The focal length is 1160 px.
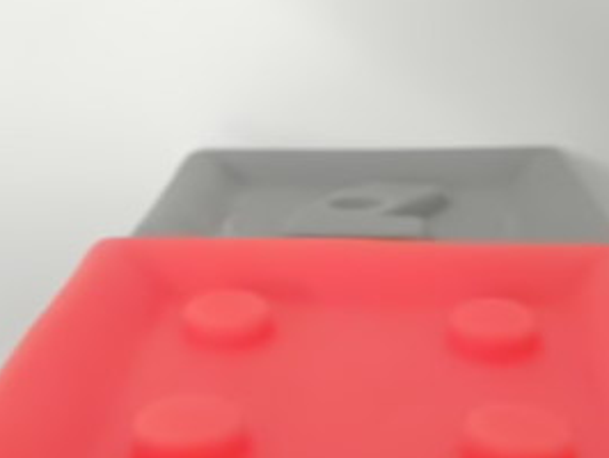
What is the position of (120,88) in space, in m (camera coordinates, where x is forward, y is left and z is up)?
(0.169, 0.026, 0.020)

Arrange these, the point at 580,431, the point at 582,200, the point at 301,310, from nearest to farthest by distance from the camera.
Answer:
the point at 580,431, the point at 301,310, the point at 582,200

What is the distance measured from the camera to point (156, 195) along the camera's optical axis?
0.172 meters

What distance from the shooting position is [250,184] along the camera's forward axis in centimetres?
16.4

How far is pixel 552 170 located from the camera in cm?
16.5

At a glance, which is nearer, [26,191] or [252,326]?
[252,326]

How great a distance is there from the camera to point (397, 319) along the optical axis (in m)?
0.103

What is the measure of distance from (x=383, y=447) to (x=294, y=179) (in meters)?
0.088

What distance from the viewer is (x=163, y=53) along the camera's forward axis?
167 millimetres

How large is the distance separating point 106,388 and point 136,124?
8.5cm

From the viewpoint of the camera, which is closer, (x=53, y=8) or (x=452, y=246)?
(x=452, y=246)

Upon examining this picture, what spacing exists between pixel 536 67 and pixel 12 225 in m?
0.080

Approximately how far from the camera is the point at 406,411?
0.087m

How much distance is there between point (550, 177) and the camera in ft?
0.537

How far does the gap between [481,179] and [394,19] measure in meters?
0.026

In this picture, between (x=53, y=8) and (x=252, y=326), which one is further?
(x=53, y=8)

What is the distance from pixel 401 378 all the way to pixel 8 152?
0.321ft

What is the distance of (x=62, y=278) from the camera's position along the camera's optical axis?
177 millimetres

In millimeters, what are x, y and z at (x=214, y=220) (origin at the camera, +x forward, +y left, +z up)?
(142, 11, 1)

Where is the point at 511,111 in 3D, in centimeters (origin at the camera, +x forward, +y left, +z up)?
(16.5, -3.0, 1.7)

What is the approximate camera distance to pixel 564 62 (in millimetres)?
163

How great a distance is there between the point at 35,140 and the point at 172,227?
45 millimetres

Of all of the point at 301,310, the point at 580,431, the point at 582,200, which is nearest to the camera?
the point at 580,431
